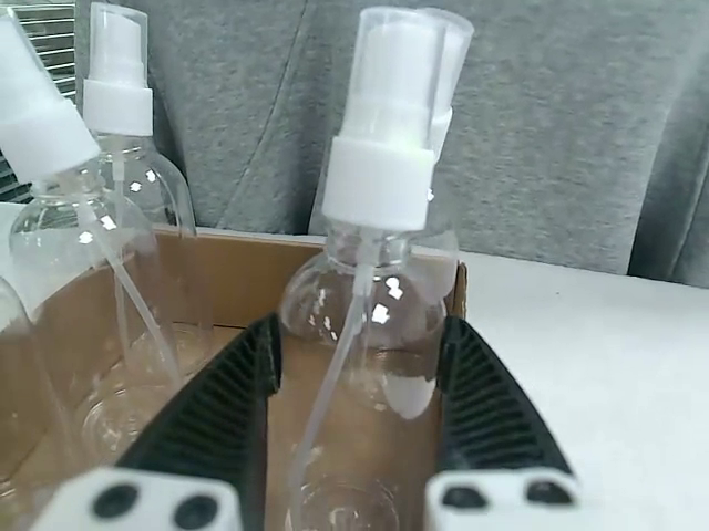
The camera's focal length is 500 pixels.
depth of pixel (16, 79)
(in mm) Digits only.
129
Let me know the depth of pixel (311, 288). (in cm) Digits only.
13
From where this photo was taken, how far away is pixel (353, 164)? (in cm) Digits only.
11
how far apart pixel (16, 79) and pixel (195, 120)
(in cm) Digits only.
21
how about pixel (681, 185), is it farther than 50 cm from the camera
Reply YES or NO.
NO
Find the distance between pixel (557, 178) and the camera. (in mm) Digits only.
285
